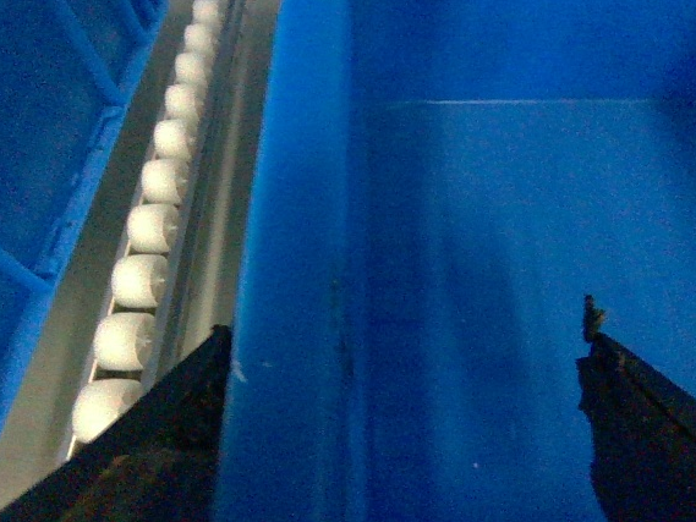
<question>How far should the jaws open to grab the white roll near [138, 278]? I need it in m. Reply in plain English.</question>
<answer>The width of the white roll near [138, 278] is 0.028 m.</answer>
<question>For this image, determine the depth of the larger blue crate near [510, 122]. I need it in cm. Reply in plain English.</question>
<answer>The larger blue crate near [510, 122] lies at roughly 29.1 cm from the camera.</answer>
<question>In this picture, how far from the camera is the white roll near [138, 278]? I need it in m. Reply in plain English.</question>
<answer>The estimated depth of the white roll near [138, 278] from the camera is 0.267 m.</answer>
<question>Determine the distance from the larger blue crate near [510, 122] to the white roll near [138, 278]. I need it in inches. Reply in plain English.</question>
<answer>In the real scene, the larger blue crate near [510, 122] and the white roll near [138, 278] are separated by 9.0 in, point to point.</answer>
